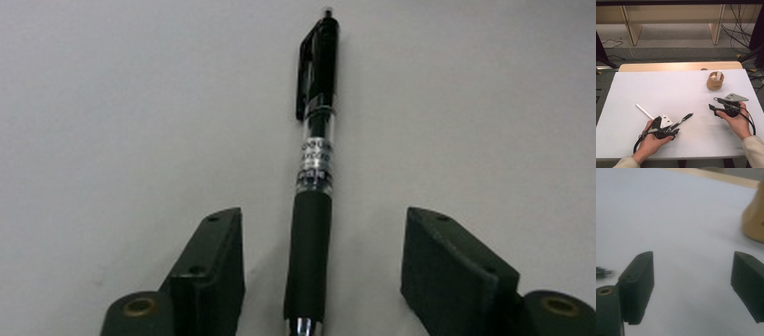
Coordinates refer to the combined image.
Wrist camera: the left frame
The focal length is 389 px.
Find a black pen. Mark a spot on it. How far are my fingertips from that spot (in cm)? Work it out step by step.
Where the fingertips would meet: at (325, 236), depth ~ 11.4 cm
Black pen: at (312, 185), depth ~ 12.0 cm
Forward = object depth - fingertip depth = 12.0 - 11.4 = 0.6 cm
Right of the fingertips ~ -0.3 cm
Down from the fingertips ~ -1.6 cm
Distance = sqrt(forward**2 + right**2 + down**2) = sqrt(0.6**2 + (-0.3)**2 + (-1.6)**2) = 1.7 cm
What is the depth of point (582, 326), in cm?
6.0
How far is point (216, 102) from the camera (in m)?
0.155
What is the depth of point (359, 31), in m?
0.173
